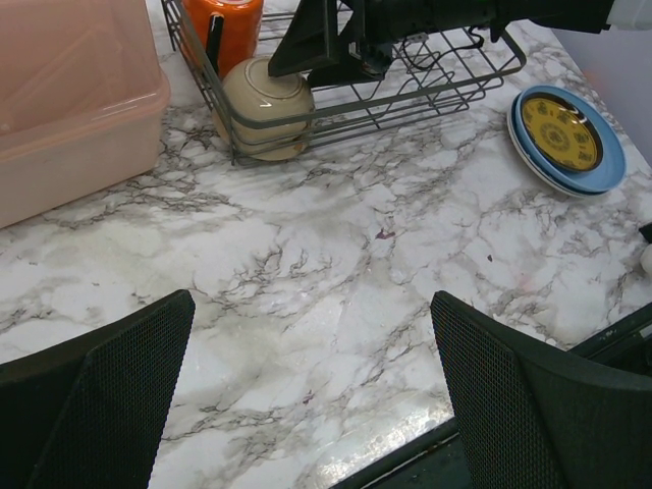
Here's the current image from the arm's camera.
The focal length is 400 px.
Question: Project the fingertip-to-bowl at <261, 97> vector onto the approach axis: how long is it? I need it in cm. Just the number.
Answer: 27.9

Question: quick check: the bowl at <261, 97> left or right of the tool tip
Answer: left

